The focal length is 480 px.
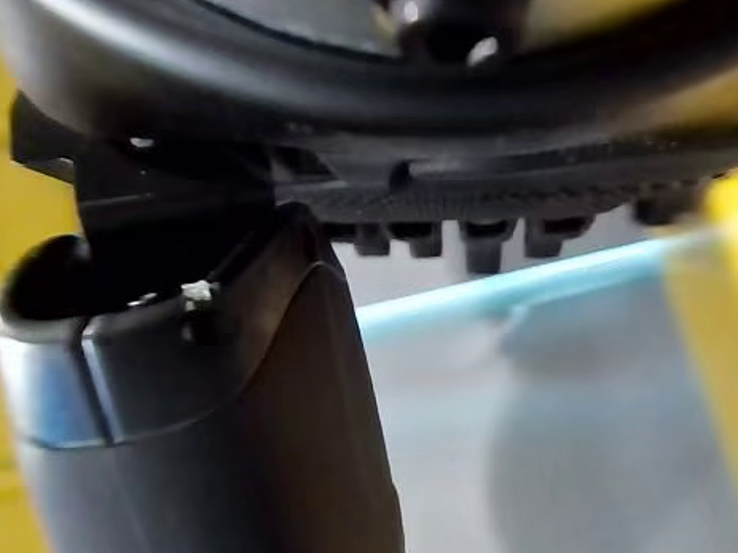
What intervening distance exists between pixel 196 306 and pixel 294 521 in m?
0.030

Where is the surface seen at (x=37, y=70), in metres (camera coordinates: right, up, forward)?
(-0.040, 0.025, 0.060)

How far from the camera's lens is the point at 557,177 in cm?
7.3

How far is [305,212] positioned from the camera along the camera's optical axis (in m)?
0.071

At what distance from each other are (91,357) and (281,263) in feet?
0.077

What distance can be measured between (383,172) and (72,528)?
2.27 inches

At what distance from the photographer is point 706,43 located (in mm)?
51

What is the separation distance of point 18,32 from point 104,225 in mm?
23

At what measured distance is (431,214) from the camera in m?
0.086

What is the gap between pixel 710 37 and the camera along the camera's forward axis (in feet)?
0.166

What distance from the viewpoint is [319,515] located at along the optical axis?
6.3cm

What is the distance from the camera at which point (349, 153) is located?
0.066 metres

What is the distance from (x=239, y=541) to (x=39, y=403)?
0.026 metres

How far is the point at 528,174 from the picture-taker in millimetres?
73

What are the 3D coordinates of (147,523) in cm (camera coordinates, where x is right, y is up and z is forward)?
(-2.4, -2.7, 5.2)

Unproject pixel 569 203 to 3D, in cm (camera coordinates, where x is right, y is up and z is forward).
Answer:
(3.5, 1.3, 8.0)

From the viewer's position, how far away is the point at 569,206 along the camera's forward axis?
0.267 ft
